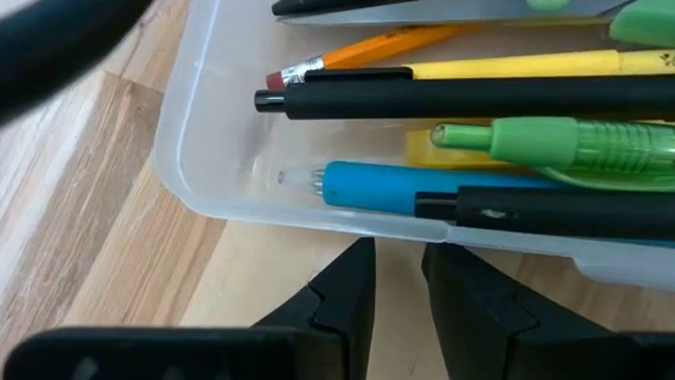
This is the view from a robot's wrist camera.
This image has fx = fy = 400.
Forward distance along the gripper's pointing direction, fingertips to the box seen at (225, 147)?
3.5 cm.
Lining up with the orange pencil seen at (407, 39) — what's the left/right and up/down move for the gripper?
Slide 0.2 cm to the right and 5.6 cm up.
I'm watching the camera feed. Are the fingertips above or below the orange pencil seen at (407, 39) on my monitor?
The fingertips appear below the orange pencil seen at (407, 39) in the image.
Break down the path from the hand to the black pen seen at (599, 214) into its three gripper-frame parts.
Go 4.1 cm to the right, 2.0 cm up and 1.7 cm back.
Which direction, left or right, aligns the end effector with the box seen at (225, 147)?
Pretty sure it's left.
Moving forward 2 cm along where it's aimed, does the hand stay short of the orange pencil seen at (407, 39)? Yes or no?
Yes.
